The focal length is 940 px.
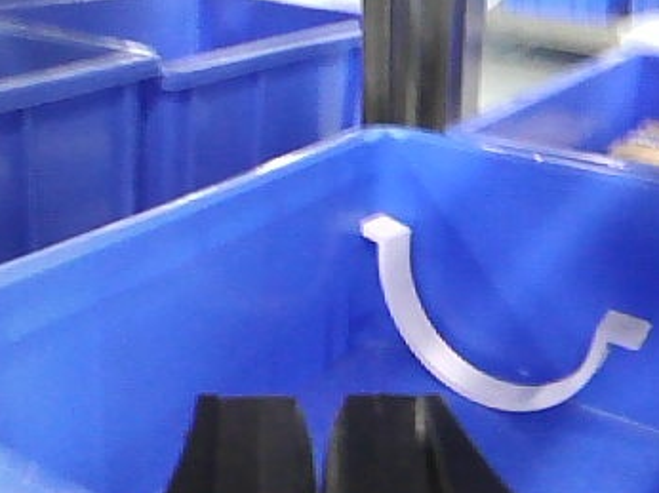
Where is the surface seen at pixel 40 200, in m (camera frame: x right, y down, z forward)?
(-0.206, -0.033, 0.669)

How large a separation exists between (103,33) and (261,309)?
1.994 feet

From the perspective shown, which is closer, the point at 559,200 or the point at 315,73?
the point at 559,200

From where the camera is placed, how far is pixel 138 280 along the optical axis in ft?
1.487

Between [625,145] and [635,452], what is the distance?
42.0 cm

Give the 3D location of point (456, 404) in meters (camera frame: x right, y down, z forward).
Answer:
(0.082, 0.103, 0.620)

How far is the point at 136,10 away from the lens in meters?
1.088

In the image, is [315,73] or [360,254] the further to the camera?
[315,73]

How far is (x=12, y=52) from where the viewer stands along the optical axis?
794mm

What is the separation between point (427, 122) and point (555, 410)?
16.97 inches

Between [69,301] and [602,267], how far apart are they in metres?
0.329

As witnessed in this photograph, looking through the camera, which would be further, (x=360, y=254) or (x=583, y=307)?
(x=360, y=254)

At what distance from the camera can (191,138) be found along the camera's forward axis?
0.771 metres

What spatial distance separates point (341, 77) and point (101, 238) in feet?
1.769

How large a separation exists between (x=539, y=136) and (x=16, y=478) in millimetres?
593

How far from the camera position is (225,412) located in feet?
0.369

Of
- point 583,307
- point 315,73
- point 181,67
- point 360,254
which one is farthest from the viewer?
point 315,73

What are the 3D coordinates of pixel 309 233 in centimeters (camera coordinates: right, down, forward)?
(-1.2, -0.8, 58.4)

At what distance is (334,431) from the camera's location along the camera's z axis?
0.111 metres

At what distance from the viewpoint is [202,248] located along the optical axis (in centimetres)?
49.0

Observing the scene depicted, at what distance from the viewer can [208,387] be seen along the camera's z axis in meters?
0.529

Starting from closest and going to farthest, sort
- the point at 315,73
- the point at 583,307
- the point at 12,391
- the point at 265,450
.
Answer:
the point at 265,450 < the point at 12,391 < the point at 583,307 < the point at 315,73

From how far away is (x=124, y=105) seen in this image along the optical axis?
2.316 feet
